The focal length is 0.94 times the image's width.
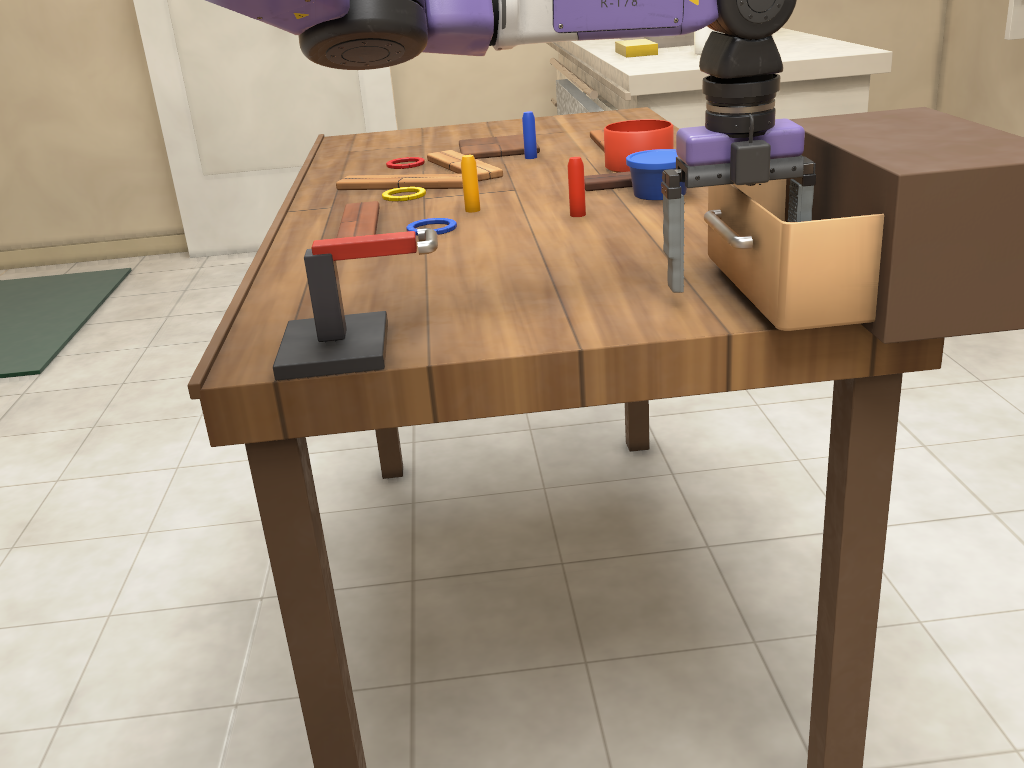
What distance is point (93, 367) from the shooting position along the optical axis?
122.98 inches

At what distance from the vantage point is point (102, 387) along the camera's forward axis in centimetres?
296.7

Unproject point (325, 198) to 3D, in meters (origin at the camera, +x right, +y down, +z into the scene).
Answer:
(-0.294, -0.293, 1.528)

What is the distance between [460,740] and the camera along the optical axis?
5.049ft

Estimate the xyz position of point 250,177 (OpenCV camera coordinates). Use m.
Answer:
(-1.106, -0.874, 4.096)

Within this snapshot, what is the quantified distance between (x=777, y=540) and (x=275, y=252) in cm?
120.7

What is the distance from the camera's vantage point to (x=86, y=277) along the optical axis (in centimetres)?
401.1

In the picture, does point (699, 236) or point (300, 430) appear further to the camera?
point (699, 236)

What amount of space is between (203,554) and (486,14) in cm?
159.6

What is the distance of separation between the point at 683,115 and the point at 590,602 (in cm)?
129.0

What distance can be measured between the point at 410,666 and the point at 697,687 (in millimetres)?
497

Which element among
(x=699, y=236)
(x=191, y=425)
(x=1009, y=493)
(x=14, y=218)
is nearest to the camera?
(x=699, y=236)

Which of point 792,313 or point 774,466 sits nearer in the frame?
point 792,313

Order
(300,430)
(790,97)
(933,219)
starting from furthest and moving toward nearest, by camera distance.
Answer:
(790,97) > (300,430) > (933,219)

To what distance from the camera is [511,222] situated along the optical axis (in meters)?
1.314

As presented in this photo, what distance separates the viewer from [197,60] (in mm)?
3885

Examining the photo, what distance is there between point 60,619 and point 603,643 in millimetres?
1069

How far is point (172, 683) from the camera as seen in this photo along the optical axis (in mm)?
1713

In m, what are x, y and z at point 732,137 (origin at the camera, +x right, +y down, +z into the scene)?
(0.202, -0.226, 0.887)

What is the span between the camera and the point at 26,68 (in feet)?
13.036

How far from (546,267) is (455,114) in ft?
10.701

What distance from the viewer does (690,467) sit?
226.2 cm

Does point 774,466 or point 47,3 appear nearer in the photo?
point 774,466
